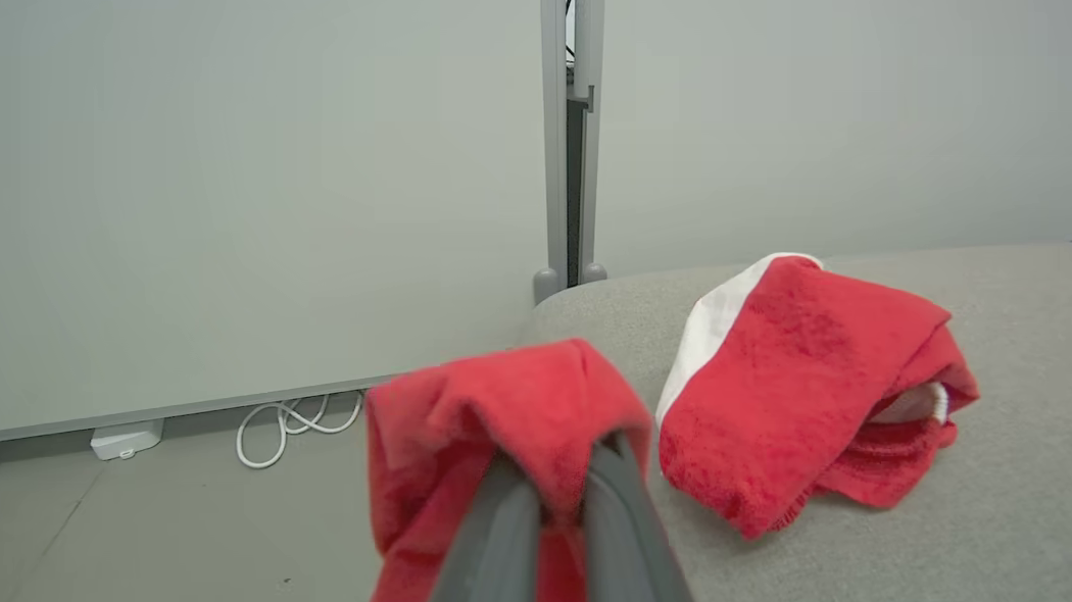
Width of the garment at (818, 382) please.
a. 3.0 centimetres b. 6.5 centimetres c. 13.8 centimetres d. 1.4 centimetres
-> c
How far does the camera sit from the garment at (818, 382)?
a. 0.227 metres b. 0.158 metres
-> a
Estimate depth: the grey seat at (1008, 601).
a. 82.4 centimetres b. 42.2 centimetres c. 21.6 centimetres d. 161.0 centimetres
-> c
